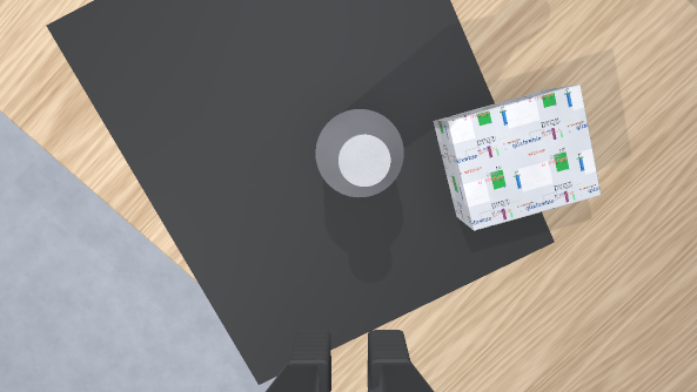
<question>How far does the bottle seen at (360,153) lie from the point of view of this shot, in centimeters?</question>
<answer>25.6</answer>
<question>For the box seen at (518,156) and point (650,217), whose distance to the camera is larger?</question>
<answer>point (650,217)</answer>
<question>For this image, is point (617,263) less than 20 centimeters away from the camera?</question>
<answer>no</answer>
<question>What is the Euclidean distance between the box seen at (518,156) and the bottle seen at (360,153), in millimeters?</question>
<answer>185</answer>
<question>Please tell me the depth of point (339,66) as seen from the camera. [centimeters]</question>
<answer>42.2</answer>
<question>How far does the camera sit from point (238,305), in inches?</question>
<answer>18.0</answer>
